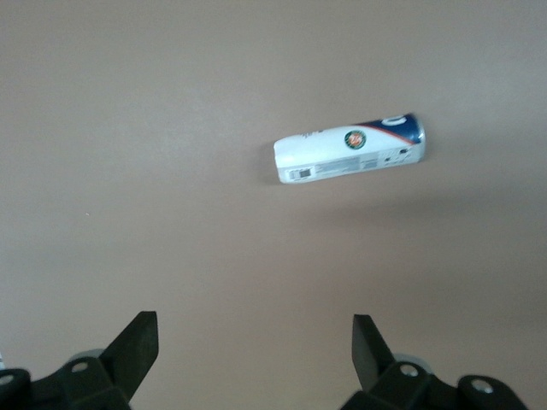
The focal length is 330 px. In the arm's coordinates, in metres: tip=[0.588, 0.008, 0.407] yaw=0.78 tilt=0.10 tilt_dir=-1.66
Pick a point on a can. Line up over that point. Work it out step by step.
Can: pixel (391, 141)
Spot straight below the gripper: (289, 208)
Error right in the image: about 0.149 m
Error up in the image: about 0.106 m
Image right, in the arm's axes = (cos(yaw), sin(yaw)) = (cos(0.78), sin(0.78)) = (0.711, 0.703)
Image up, in the arm's axes = (-sin(yaw), cos(yaw)) = (-0.703, 0.711)
Move = error right * image right + error up * image up = 0.149 * (0.711, 0.703) + 0.106 * (-0.703, 0.711) = (0.031, 0.180) m
Target = tip + move = (0.588, 0.008) + (0.031, 0.180) = (0.619, 0.188) m
Distance to move = sqrt(0.031^2 + 0.180^2) = 0.183 m
Lined up before moving (within 0.02 m)? 0.183 >= 0.02, so no
